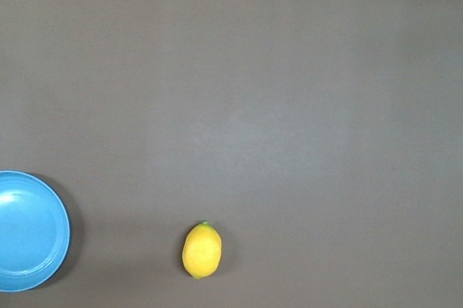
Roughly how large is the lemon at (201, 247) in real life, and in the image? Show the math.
True size ≈ 8.4 cm
Edge pixels: (201, 223), (201, 277)
Size in pixels = 277 − 223 = 54 px
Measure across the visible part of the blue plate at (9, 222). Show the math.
True size ≈ 19.6 cm
Edge pixels: (8, 171), (8, 291)
Size in pixels = 291 − 171 = 120 px
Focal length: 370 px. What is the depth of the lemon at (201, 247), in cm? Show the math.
Distance from the camera = focal length × true size / size in pixels = 370 × 8.4 / 54 = 57.6 cm
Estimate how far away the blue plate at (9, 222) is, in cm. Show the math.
Distance from the camera = focal length × true size / size in pixels = 370 × 19.6 / 120 = 60.4 cm
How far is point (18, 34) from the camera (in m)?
0.611
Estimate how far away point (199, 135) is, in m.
0.622
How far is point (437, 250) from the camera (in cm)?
63.5
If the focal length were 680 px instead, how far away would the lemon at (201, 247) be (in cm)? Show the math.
Distance from the camera = focal length × true size / size in pixels = 680 × 8.4 / 54 = 105.8 cm
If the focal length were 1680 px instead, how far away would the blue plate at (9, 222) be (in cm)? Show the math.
Distance from the camera = focal length × true size / size in pixels = 1680 × 19.6 / 120 = 274.4 cm
